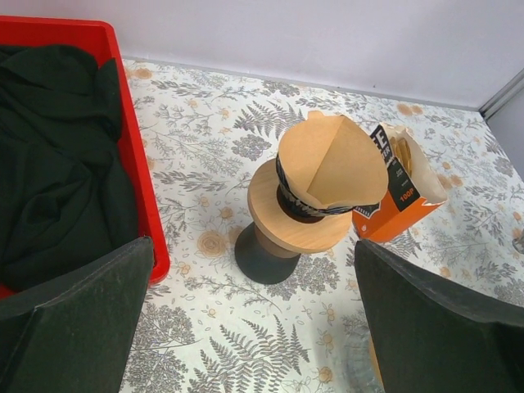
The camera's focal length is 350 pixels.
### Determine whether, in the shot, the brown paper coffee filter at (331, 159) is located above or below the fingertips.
Above

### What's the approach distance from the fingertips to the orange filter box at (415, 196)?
22.2 cm

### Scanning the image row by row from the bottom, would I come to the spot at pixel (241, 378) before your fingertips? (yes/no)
Yes

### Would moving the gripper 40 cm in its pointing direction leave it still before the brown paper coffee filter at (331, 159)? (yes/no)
No

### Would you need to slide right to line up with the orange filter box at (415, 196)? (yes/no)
Yes

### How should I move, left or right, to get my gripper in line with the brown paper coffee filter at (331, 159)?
Right

